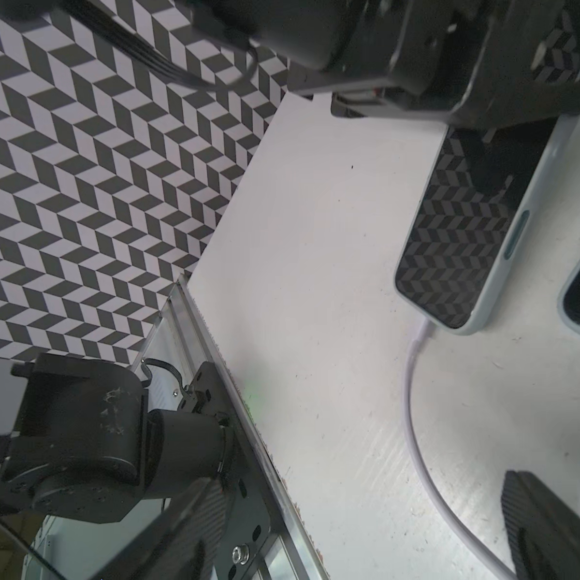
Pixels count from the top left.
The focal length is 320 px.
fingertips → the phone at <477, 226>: 143 millimetres
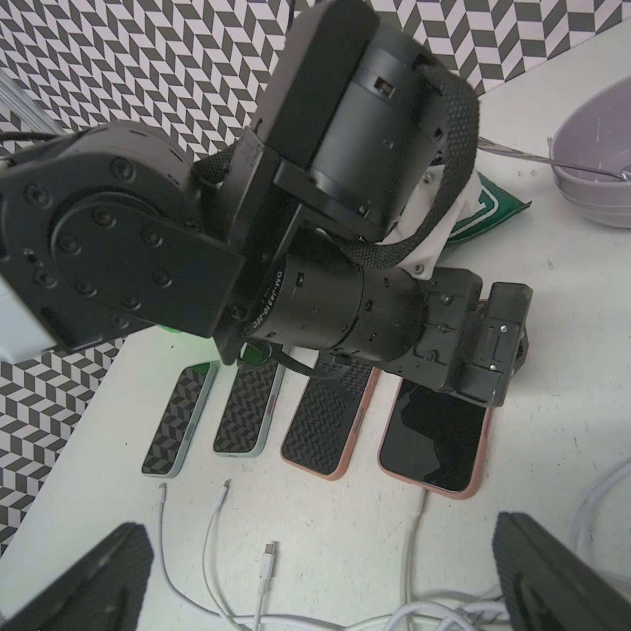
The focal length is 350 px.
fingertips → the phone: 184 millimetres
